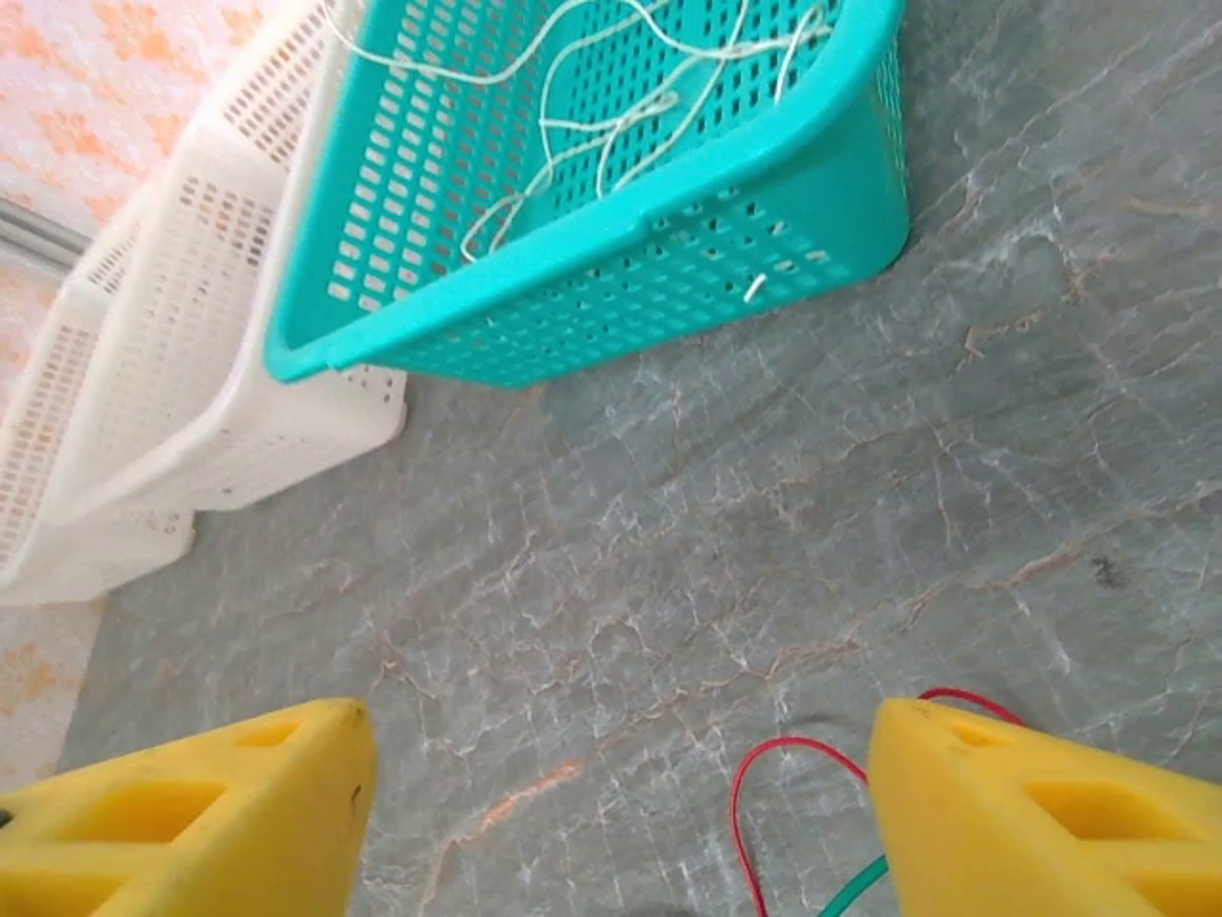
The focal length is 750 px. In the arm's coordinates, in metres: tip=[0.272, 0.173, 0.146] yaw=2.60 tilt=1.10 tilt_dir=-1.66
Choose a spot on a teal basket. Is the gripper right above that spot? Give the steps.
Teal basket: at (783, 191)
Going straight down, the gripper lands at: (976, 779)
Offset right in the image ≈ 0.007 m (as if seen from straight overhead; perspective puts the point's pixel left of the landing spot)
Offset up in the image ≈ 0.132 m
Image right, in the arm's axes = (cos(yaw), sin(yaw)) = (cos(2.60), sin(2.60)) = (-0.857, 0.516)
Image up, in the arm's axes = (-sin(yaw), cos(yaw)) = (-0.516, -0.857)
Move = offset right * image right + offset up * image up = 0.007 * (-0.857, 0.516) + 0.132 * (-0.516, -0.857) = (-0.074, -0.110) m
Target = tip + move = (0.272, 0.173) + (-0.074, -0.110) = (0.198, 0.063) m
Distance to move = sqrt((-0.074)^2 + (-0.110)^2) = 0.133 m
Lined up (within 0.02 m)? 0.133 >= 0.02, so no
